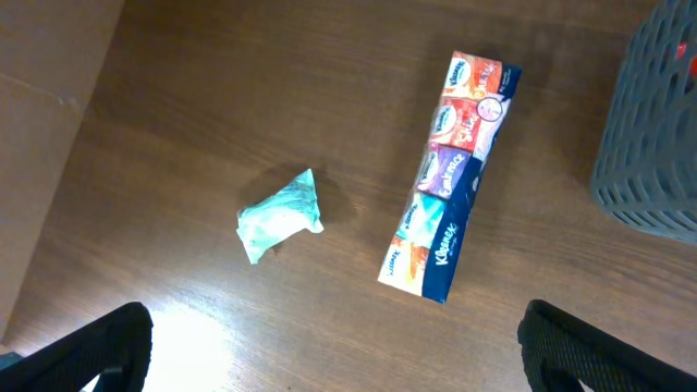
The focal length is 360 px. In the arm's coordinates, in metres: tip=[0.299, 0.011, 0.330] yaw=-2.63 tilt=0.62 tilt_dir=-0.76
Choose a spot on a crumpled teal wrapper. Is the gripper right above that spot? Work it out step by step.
Crumpled teal wrapper: at (280, 213)
Going straight down, the gripper lands at: (403, 264)
Offset right in the image ≈ -0.146 m
Offset up in the image ≈ 0.057 m
Image right, in the arm's axes = (cos(yaw), sin(yaw)) = (cos(-2.63), sin(-2.63)) = (-0.872, -0.490)
Image up, in the arm's axes = (-sin(yaw), cos(yaw)) = (0.490, -0.872)
Move = offset right × image right + offset up × image up = -0.146 × (-0.872, -0.490) + 0.057 × (0.490, -0.872) = (0.155, 0.022) m
New position = tip + move = (0.299, 0.011) + (0.155, 0.022) = (0.454, 0.033) m
Length of the move = √(0.155² + 0.022²) = 0.157 m
Lined up (within 0.02 m)? 0.157 ≥ 0.02, so no
